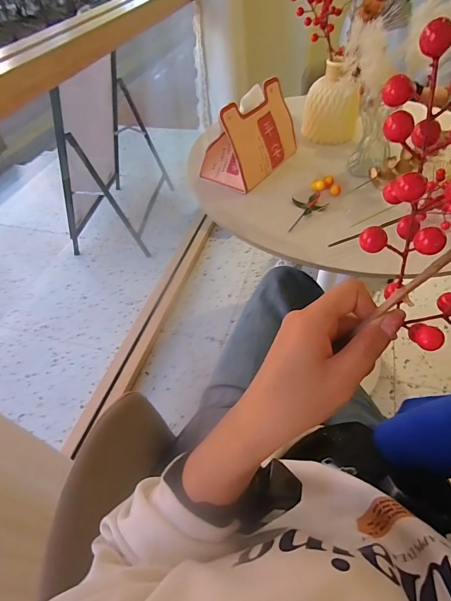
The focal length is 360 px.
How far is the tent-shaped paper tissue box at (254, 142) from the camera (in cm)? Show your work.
Edges: (200, 177), (285, 103)
Actual size ≈ 21.9 cm
Size in pixels = √((285 − 200)² + (177 − 103)²) = 113 px
Depth = focal length × actual size / size in pixels = 360 × 21.9 / 113 = 69.8 cm
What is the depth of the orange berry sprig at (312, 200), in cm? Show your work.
Edges: (287, 231), (341, 190)
Actual size ≈ 11.7 cm
Size in pixels = √((341 − 287)² + (231 − 190)²) = 68 px
Depth = focal length × actual size / size in pixels = 360 × 11.7 / 68 = 61.9 cm
